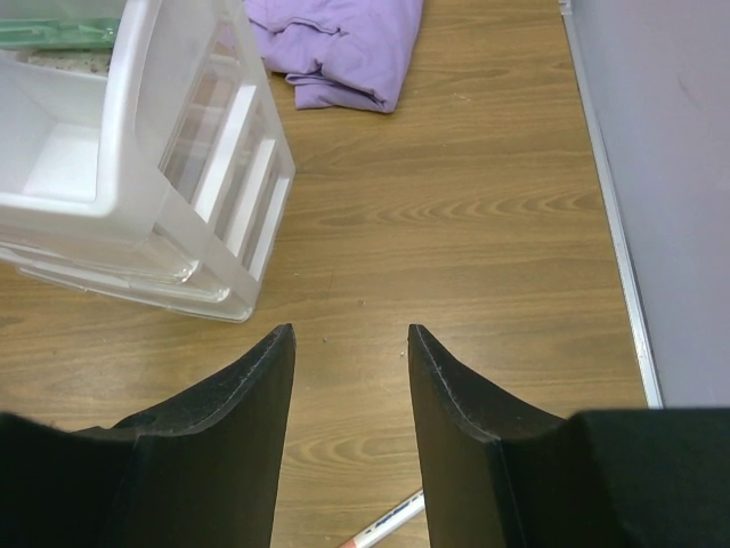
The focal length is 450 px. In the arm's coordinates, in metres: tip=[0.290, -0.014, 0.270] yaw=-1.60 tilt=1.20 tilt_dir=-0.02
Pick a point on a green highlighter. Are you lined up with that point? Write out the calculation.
Green highlighter: pixel (84, 40)
Where the gripper would land if lowered vertically: (368, 395)
Gap right in the image ≈ -0.135 m
Gap up in the image ≈ 0.155 m
Image right, in the arm's axes = (cos(yaw), sin(yaw)) = (cos(-1.60), sin(-1.60)) = (-0.029, -1.000)
Image up, in the arm's axes = (-sin(yaw), cos(yaw)) = (1.000, -0.029)
Move = gap right × image right + gap up × image up = -0.135 × (-0.029, -1.000) + 0.155 × (1.000, -0.029) = (0.159, 0.131) m
Target = tip + move = (0.290, -0.014) + (0.159, 0.131) = (0.449, 0.117) m
Distance to move = √(0.159² + 0.131²) = 0.206 m
Lined up (within 0.02 m)? 0.206 ≥ 0.02, so no
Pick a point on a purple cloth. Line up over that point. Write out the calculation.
Purple cloth: pixel (343, 50)
Where the gripper would land if lowered vertically: (368, 395)
Gap right in the image ≈ -0.020 m
Gap up in the image ≈ 0.331 m
Image right, in the arm's axes = (cos(yaw), sin(yaw)) = (cos(-1.60), sin(-1.60)) = (-0.029, -1.000)
Image up, in the arm's axes = (-sin(yaw), cos(yaw)) = (1.000, -0.029)
Move = gap right × image right + gap up × image up = -0.020 × (-0.029, -1.000) + 0.331 × (1.000, -0.029) = (0.332, 0.010) m
Target = tip + move = (0.290, -0.014) + (0.332, 0.010) = (0.622, -0.004) m
Distance to move = √(0.332² + 0.010²) = 0.332 m
Lined up before the move (within 0.02 m)? 0.332 ≥ 0.02, so no
